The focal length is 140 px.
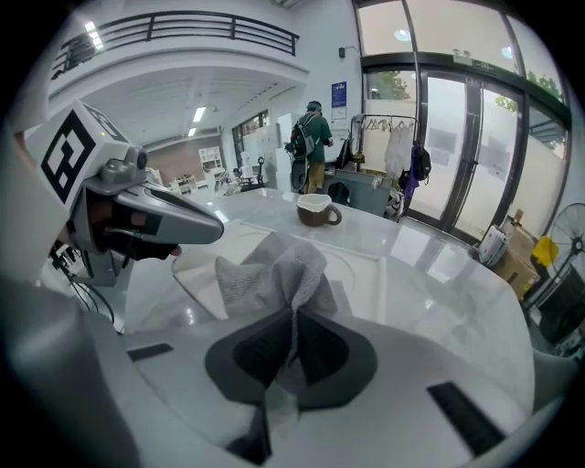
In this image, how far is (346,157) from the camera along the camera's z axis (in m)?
2.020

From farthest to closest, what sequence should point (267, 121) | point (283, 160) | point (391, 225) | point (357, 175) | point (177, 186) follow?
1. point (177, 186)
2. point (267, 121)
3. point (283, 160)
4. point (357, 175)
5. point (391, 225)

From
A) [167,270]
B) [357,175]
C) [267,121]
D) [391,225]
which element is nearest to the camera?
[167,270]

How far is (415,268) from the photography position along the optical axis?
0.231 m

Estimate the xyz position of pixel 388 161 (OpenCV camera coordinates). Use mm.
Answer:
(1418, -1171, 1702)

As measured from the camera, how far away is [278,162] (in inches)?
110.02

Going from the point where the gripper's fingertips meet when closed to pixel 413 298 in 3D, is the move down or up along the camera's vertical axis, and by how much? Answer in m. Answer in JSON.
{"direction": "down", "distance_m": 0.046}

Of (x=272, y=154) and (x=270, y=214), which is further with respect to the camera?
(x=272, y=154)

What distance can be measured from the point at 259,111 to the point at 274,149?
202.1cm

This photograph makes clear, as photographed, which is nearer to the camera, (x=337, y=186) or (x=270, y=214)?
(x=270, y=214)

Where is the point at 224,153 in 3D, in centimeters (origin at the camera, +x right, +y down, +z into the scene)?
(-304.7, -369.2, 504.5)

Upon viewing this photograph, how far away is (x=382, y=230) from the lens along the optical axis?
0.348 m

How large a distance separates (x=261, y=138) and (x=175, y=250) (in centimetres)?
371.6

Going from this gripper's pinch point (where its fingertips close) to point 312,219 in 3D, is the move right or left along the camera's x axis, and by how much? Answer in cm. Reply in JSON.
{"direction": "right", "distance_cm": 5.1}

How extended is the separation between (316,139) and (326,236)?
1.779 meters

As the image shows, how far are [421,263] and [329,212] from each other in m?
0.249

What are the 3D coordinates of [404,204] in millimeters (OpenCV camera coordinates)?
(1700, -535, 1798)

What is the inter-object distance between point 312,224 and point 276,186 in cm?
309.9

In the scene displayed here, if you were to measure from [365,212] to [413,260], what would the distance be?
0.244 metres

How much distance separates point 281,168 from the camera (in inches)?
110.85

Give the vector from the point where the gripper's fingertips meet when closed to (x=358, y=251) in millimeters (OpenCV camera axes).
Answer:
(144, -25, 177)

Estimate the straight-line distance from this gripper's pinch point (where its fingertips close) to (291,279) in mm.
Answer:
21

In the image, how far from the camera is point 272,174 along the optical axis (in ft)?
10.218

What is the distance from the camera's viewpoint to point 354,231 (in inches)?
13.73

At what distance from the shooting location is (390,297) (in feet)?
0.613

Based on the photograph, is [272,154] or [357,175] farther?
[272,154]

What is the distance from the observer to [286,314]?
0.295ft
